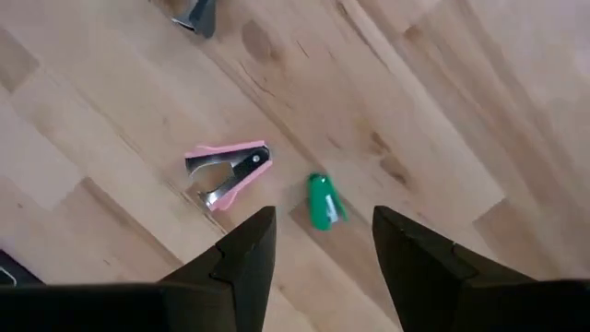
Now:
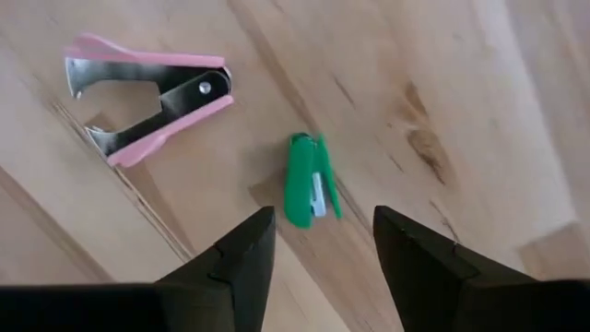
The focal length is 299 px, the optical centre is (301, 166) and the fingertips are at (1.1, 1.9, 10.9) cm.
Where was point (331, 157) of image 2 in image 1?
[335, 184]
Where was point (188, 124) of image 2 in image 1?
[250, 180]
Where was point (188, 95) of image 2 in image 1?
[247, 164]
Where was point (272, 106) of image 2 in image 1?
[295, 161]
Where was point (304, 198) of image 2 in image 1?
[323, 212]
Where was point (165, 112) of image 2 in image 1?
[236, 176]
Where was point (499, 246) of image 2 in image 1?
[460, 223]
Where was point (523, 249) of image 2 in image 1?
[475, 222]
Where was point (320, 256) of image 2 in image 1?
[339, 247]
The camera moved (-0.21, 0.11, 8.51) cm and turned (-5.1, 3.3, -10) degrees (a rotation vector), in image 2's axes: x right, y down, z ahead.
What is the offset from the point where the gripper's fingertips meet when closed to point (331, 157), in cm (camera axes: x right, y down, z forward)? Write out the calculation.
In image 1: (335, 184)
Lens distortion: small
With the camera's turn undone = (335, 184) rotated by (5.1, -3.3, 10) degrees = (316, 162)
Disparity in x = 316 - 331 = -15 px
Pixels from centre = 316 - 301 = 15 px
Depth = (focal length × move right - pixels from centre × move ahead) / disparity = (299 × (-0.21) - 15 × 8.51) / (-15) = (-62.79 - 127.65) / (-15) = -190.44 / (-15) = 12.7 cm
Right of the camera = (x - centre x) × depth / focal length = (331 - 301) × 12.7 / 299 = 1.3 cm
Down from the camera = (y - centre y) × depth / focal length = (157 - 166) × 12.7 / 299 = -0.4 cm
Offset = (right, down, depth) - fingertips = (1.3, -0.4, 12.7) - (1.1, 1.9, 10.9) = (0.2, -2.3, 1.8) cm
Would the fingertips close on that exact spot? no
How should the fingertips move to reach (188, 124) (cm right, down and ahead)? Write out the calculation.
In image 1: (250, 180)
Lens distortion: small
With the camera's turn undone = (250, 180) rotated by (5.1, -3.3, 10) degrees = (233, 143)
Disparity in x = 233 - 188 = 45 px
Pixels from centre = 233 - 301 = -68 px
Depth = (focal length × move right - pixels from centre × move ahead) / disparity = (299 × (-0.21) - (-68) × 8.51) / 45 = (-62.79 - (-578.68)) / 45 = 515.89 / 45 = 11.5 cm
Right of the camera = (x - centre x) × depth / focal length = (188 - 301) × 11.5 / 299 = -4.3 cm
Down from the camera = (y - centre y) × depth / focal length = (124 - 166) × 11.5 / 299 = -1.6 cm
Offset = (right, down, depth) - fingertips = (-4.3, -1.6, 11.5) - (1.1, 1.9, 10.9) = (-5.4, -3.5, 0.6) cm
Would the fingertips close on that exact spot? no
